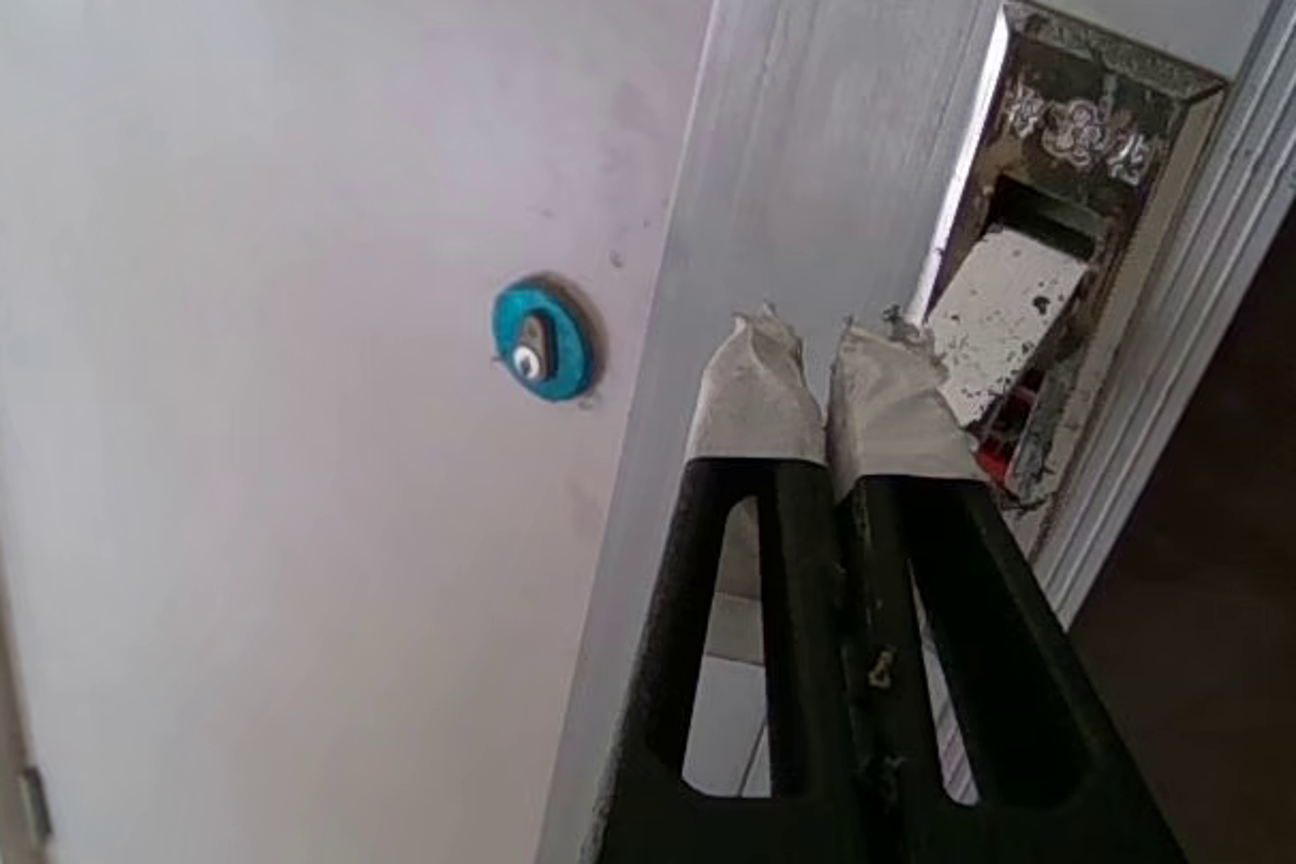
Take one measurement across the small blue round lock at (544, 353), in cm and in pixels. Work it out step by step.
Actual size ~ 5.2 cm
Edges: (529, 278), (555, 401)
Apparent size = sqrt((555 - 529)**2 + (401 - 278)**2) = 126 px
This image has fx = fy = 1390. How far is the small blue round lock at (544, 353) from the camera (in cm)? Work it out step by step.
Depth = focal length * actual size / apparent size = 1390 * 5.2 / 126 = 57.4 cm
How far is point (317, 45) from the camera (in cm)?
58.5
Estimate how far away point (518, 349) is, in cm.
57.1
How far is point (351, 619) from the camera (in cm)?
73.0
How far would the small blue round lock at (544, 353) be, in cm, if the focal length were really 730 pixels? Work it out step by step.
Depth = focal length * actual size / apparent size = 730 * 5.2 / 126 = 30.1 cm
